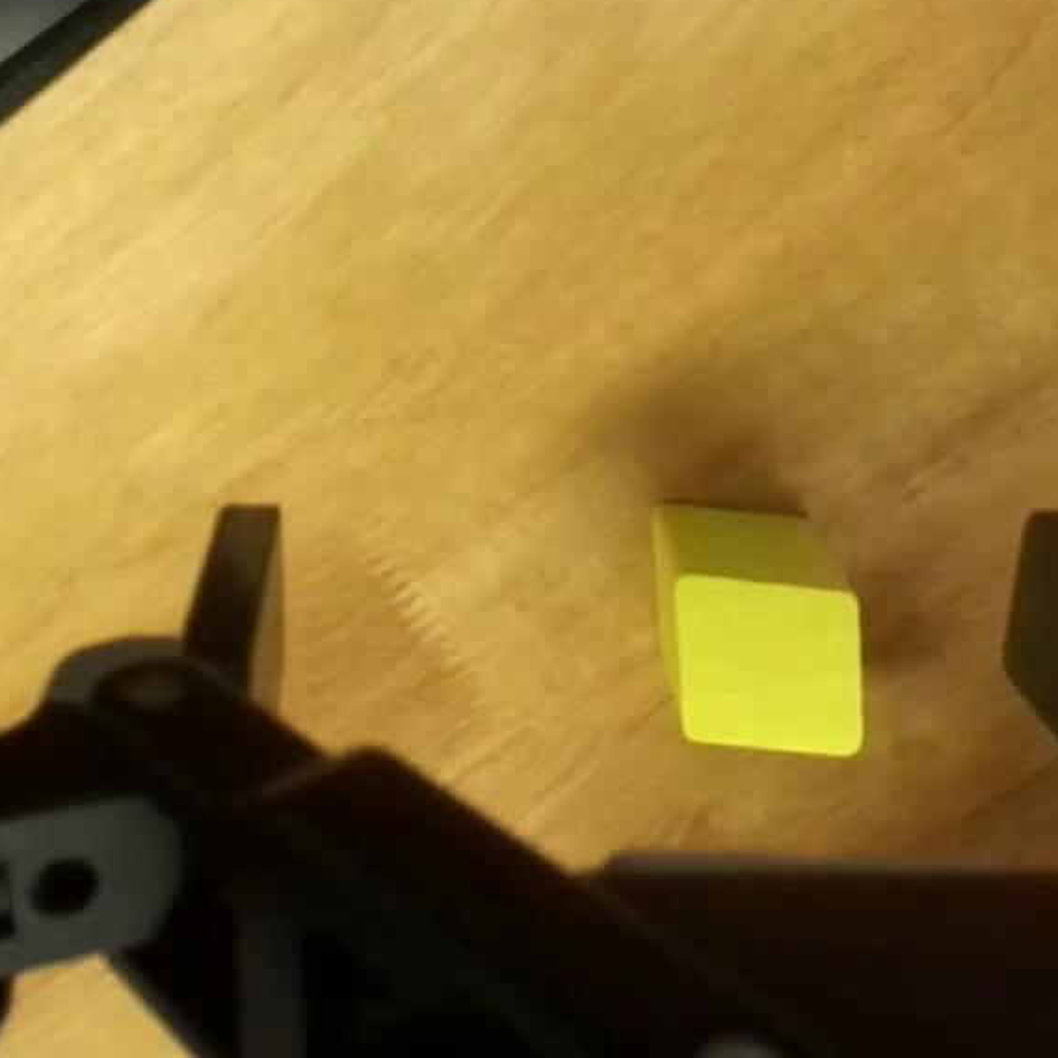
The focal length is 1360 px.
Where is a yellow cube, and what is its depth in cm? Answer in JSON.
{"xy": [757, 599], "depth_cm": 21.2}
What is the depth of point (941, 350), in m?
0.23
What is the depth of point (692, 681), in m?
0.22
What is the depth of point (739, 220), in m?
0.23
